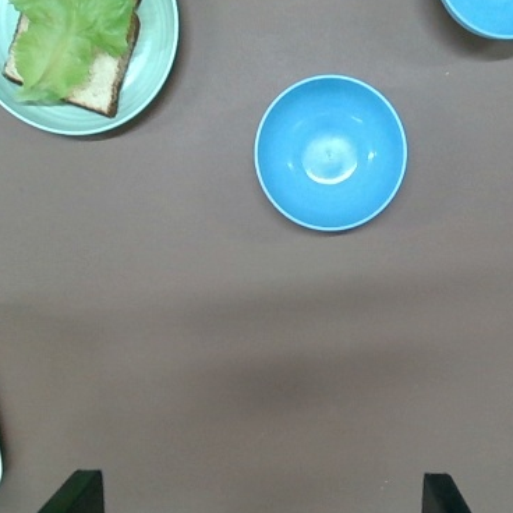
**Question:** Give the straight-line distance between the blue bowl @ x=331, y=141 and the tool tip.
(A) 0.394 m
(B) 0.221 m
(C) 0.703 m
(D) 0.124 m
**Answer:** A

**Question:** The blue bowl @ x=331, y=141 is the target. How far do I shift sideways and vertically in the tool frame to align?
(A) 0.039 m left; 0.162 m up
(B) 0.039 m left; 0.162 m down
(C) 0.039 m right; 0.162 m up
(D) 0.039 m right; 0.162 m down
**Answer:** C

